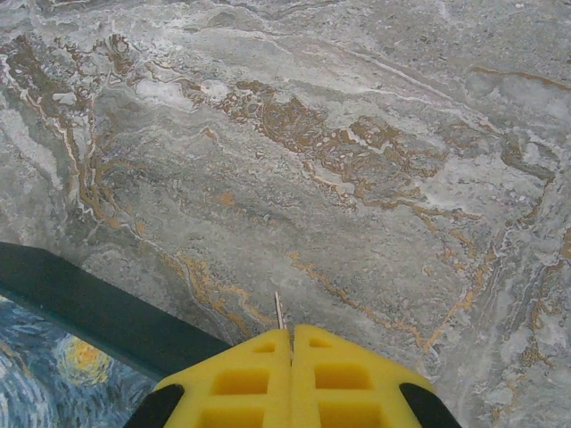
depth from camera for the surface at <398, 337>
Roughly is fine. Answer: Approx. 6 in.
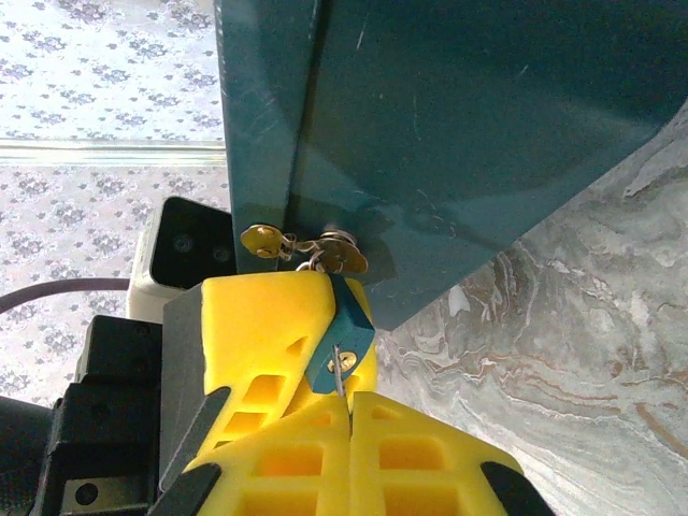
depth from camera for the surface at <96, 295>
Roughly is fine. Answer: Approx. 29 in.
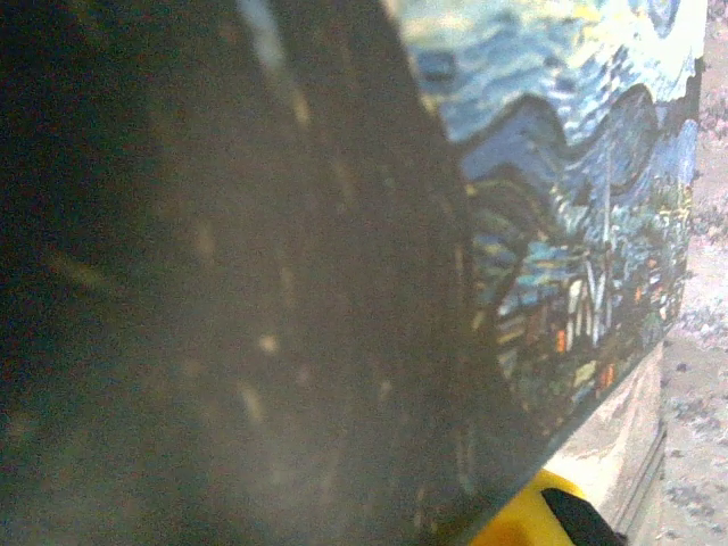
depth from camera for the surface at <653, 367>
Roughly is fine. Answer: Approx. 19 in.
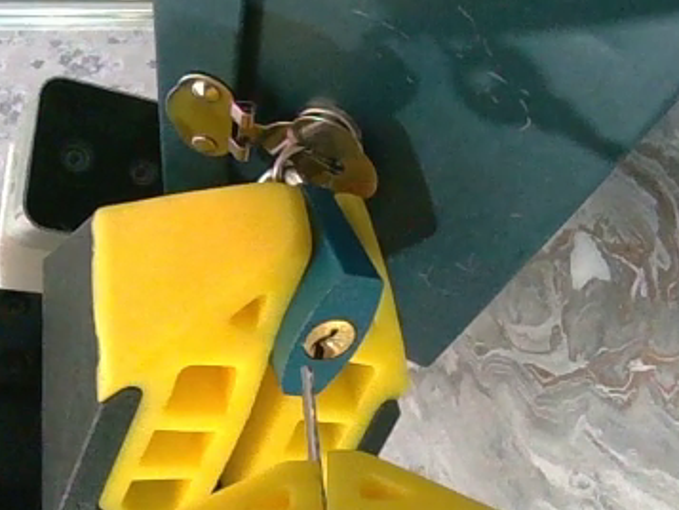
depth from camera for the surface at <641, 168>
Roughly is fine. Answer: Approx. 8 in.
